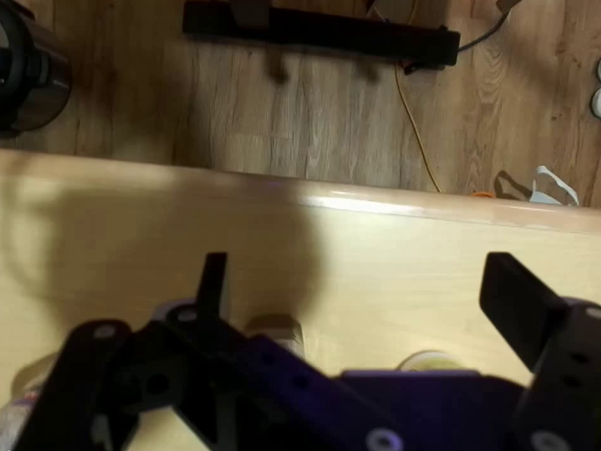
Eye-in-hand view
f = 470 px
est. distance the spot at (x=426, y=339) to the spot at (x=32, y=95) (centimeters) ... 107.1
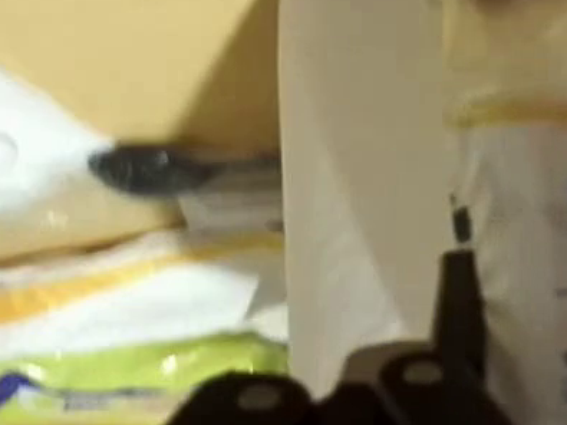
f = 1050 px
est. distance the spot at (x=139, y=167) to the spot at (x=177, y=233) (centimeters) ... 5.0
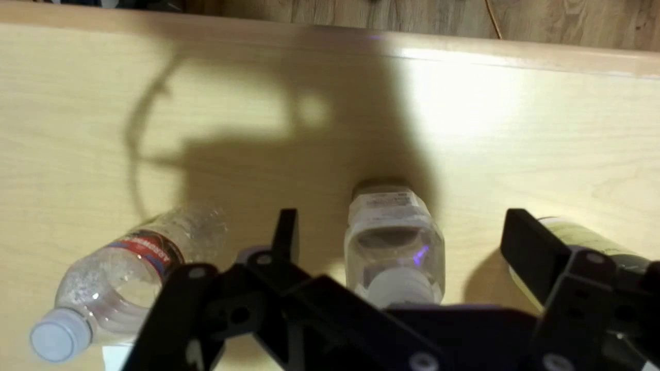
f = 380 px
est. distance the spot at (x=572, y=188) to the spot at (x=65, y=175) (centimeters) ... 53.7
